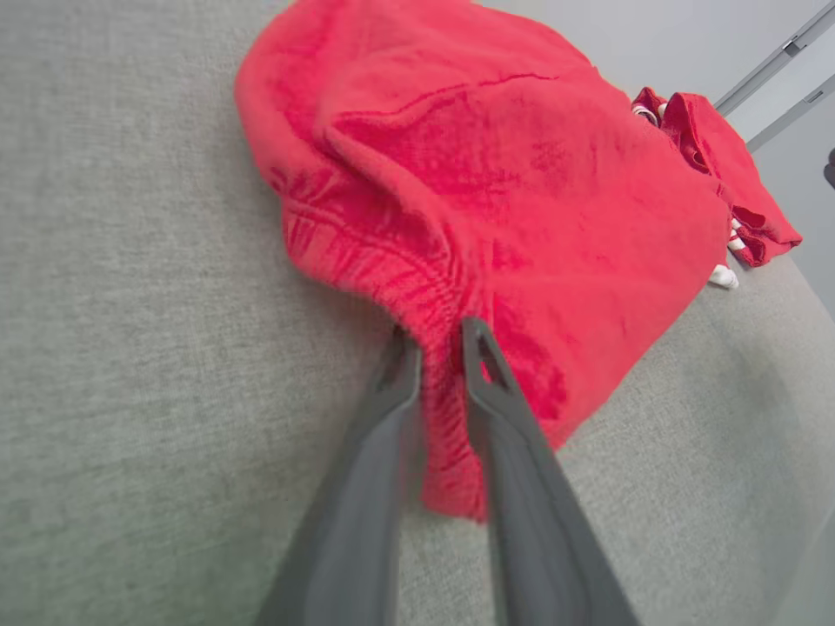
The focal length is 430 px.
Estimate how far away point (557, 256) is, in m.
0.17
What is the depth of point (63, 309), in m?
0.10
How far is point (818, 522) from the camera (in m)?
0.24
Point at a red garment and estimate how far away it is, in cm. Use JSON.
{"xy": [491, 201], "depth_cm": 16.4}
